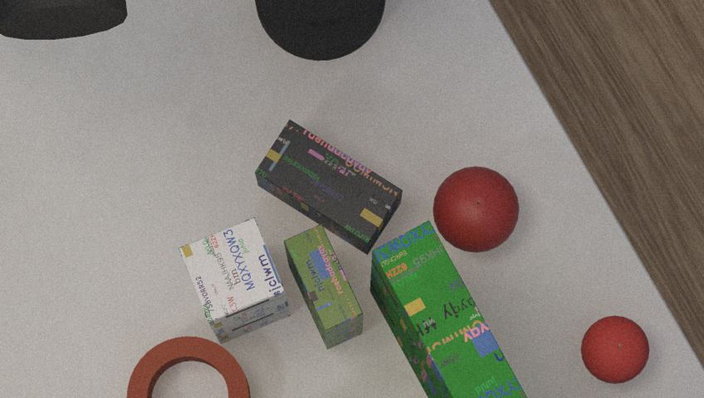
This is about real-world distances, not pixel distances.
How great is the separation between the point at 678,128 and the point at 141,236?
0.98 meters

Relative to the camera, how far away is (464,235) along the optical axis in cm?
214.5

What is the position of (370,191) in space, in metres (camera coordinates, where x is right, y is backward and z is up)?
(0.017, -2.137, 0.007)

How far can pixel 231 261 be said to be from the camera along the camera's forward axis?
2.01m

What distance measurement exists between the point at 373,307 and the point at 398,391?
0.278ft

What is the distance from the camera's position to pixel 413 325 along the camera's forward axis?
1.91 meters

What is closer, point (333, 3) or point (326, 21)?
point (333, 3)

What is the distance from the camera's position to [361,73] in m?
2.23

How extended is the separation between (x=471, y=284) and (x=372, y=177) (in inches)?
6.04

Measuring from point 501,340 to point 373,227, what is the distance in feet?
0.58

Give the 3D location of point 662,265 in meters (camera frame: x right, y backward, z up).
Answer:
(0.398, -2.930, -0.086)

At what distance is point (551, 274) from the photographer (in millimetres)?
2203

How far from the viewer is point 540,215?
2212 millimetres

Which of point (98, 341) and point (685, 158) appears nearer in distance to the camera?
point (98, 341)

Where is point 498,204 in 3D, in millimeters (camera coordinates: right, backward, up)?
(137, -2141, -5)

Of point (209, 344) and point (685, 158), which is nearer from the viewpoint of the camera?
point (209, 344)

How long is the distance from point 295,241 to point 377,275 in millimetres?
81

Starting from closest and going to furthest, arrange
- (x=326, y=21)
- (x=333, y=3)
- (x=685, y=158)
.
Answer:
(x=333, y=3)
(x=326, y=21)
(x=685, y=158)

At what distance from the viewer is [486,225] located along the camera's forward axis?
213.9 centimetres

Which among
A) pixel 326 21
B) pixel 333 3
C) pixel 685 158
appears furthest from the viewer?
pixel 685 158

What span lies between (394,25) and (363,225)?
0.23 metres

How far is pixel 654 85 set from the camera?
2.97m

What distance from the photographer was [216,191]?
2.22 meters
